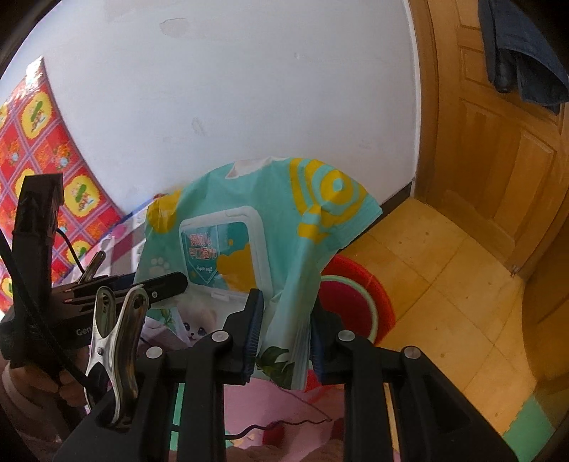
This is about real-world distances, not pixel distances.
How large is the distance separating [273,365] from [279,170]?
99 millimetres

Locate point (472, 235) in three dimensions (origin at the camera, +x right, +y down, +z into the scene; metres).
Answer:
(1.145, -0.022, 0.970)

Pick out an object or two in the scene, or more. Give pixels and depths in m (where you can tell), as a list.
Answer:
- floor [444,269]: 0.926 m
- door [498,141]
- wipes pack [256,227]: 0.119 m
- clip [117,341]

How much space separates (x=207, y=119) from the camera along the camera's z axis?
1.614 feet

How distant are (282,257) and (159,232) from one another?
116 mm

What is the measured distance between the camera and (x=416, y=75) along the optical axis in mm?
729

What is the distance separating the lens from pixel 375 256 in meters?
1.106

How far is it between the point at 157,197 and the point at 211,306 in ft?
1.620

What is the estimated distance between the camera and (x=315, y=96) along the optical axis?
60.4 centimetres

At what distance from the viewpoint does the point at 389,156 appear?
0.980 meters

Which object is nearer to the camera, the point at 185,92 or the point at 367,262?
the point at 185,92

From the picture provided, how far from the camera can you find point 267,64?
470mm

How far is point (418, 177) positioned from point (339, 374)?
1468 mm

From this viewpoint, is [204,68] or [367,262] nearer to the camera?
[204,68]

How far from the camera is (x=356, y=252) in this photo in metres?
1.151

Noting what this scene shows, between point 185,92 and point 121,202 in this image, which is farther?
point 121,202

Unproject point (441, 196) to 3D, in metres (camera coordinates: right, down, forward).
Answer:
(0.971, -0.261, 1.089)

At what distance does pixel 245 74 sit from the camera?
1.525 ft
